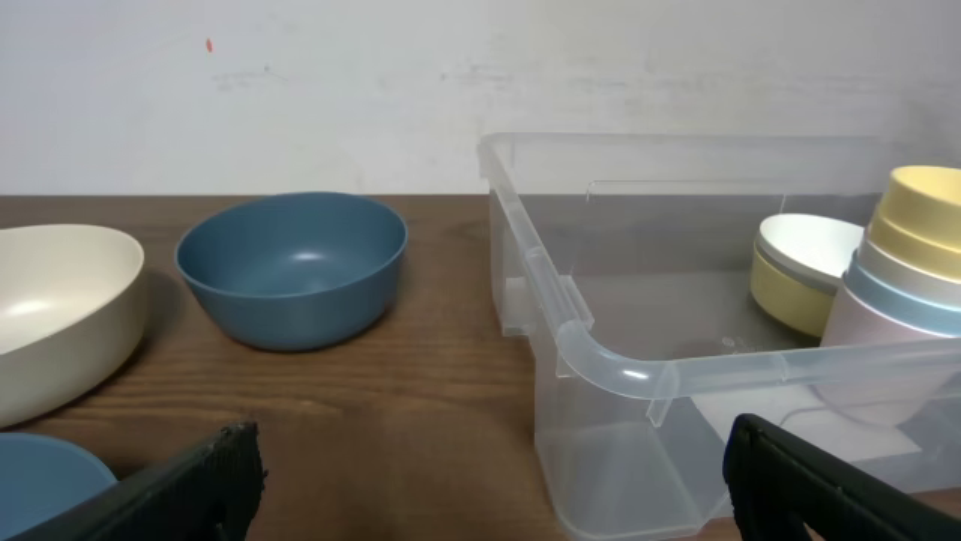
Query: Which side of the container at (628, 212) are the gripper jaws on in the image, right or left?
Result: Left
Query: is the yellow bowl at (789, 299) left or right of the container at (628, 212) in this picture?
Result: Right
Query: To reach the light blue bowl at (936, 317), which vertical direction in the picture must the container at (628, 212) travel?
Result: Down
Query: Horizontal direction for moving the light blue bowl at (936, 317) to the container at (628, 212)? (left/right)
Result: Left
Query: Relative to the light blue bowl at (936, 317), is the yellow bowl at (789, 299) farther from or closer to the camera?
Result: Farther
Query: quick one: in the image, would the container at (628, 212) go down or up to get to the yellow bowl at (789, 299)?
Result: Down
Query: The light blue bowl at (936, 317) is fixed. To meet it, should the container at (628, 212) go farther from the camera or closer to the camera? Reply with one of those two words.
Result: Closer
